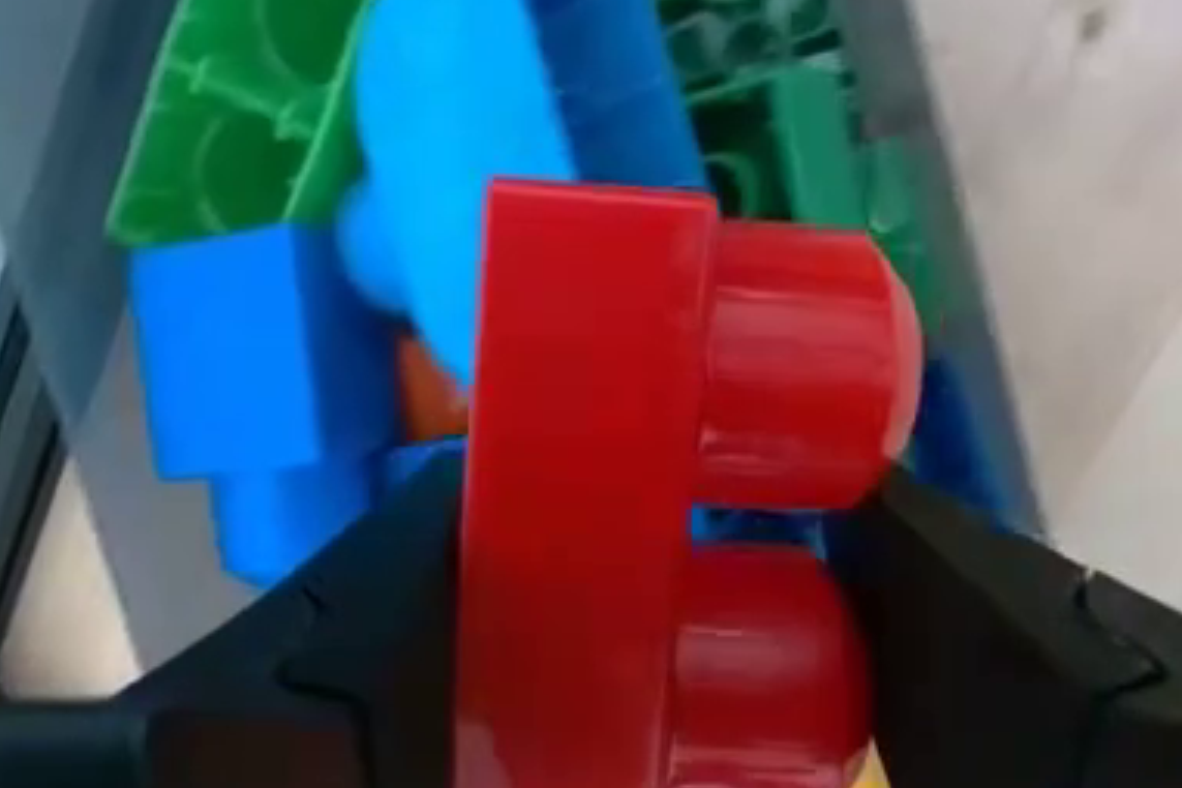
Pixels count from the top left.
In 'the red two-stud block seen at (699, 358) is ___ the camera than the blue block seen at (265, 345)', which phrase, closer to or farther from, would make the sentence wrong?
farther from

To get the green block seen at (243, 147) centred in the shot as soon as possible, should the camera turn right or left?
left

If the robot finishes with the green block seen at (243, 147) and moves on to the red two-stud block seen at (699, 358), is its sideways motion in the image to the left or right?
right

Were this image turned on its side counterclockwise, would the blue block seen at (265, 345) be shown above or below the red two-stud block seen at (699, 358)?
below

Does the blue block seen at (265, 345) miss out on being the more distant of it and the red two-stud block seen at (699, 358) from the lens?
no

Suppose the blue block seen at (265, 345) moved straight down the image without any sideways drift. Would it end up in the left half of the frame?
yes

